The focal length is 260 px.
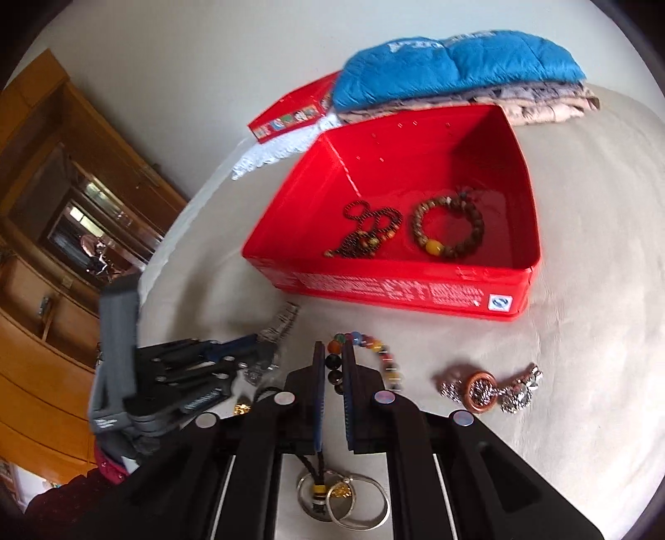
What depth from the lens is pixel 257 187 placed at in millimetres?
483

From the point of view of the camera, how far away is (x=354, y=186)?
0.328 metres

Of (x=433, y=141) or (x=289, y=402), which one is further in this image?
(x=433, y=141)

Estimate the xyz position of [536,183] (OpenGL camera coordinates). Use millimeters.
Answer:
(218, 107, -192)

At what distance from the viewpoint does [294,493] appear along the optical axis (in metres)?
0.156

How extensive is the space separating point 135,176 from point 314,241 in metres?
1.587

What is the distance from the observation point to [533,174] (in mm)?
199

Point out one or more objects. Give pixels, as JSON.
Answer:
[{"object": "multicolour bead bracelet", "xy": [365, 352]}]

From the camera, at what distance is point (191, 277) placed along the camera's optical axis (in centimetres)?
41.8

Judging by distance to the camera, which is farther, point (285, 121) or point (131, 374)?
point (285, 121)

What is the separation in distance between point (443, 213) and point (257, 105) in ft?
2.780

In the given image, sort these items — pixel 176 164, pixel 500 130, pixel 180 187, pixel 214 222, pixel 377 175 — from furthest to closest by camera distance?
pixel 180 187 → pixel 176 164 → pixel 214 222 → pixel 377 175 → pixel 500 130

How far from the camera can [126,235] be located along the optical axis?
3.062m

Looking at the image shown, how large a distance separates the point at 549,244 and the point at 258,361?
0.920 ft

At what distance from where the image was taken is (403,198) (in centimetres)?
27.3

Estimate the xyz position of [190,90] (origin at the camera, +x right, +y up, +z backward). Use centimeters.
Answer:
(-57.7, 78.7, -69.5)

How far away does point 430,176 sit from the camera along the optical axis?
0.889 ft

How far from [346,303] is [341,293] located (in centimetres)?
1.7
